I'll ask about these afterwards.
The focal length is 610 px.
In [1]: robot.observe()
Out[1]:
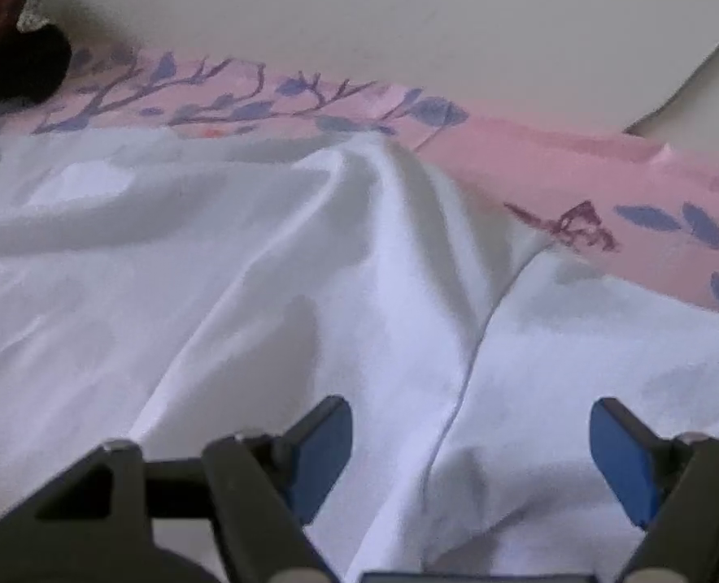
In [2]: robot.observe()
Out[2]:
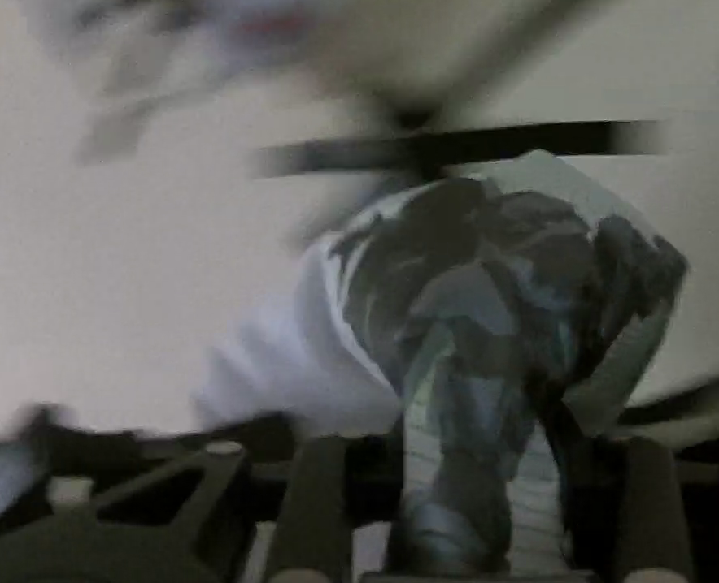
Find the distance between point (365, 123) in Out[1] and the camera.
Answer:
Maybe 0.403 metres.
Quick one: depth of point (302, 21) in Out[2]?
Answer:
0.301 metres or so.
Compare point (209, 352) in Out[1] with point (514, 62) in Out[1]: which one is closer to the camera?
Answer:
Point (209, 352) in Out[1] sits closer.
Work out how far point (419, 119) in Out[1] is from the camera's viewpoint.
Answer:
Its depth is about 0.390 metres.
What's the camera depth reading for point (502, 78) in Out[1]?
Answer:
About 0.346 metres from the camera.
